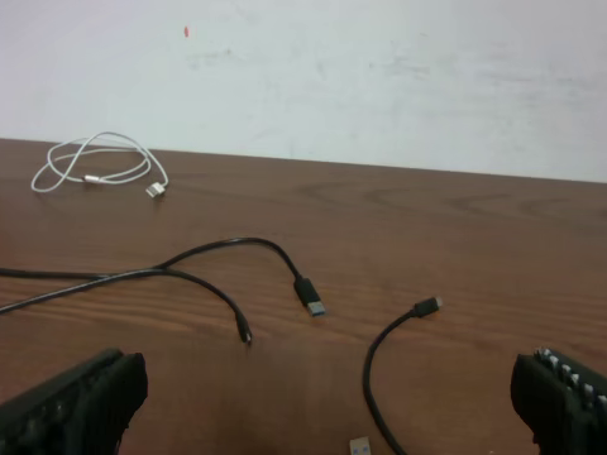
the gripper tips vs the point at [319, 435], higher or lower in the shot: Higher.
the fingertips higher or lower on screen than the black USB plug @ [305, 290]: Lower.
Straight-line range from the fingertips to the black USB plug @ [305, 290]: 264 mm.
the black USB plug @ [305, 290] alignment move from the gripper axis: Left by 23 mm and down by 134 mm.
